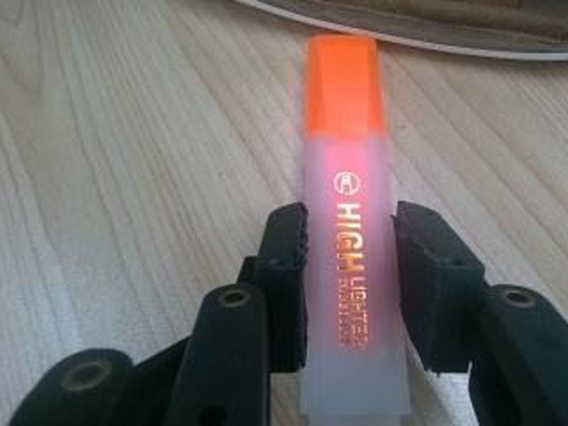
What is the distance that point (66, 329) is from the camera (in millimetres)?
111

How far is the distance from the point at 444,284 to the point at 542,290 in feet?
0.19

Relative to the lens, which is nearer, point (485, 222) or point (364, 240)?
point (364, 240)

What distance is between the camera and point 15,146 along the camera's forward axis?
0.447ft

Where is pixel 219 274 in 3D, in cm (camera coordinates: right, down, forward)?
(-1.8, 1.8, 11.3)

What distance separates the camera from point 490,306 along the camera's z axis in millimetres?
61

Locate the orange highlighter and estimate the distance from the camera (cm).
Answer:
(345, 178), 9.1 cm

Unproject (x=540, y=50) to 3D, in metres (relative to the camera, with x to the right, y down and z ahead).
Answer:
(0.085, -0.054, 0.121)

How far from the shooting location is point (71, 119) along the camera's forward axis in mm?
138

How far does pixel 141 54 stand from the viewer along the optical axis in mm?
147

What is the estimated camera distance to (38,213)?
0.13 m

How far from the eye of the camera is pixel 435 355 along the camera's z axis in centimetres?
7.1

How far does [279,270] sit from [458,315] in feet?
0.11

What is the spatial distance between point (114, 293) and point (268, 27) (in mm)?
108

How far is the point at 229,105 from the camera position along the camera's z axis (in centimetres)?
13.5

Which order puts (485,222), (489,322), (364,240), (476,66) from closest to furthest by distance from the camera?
(489,322)
(364,240)
(485,222)
(476,66)

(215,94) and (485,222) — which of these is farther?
(215,94)
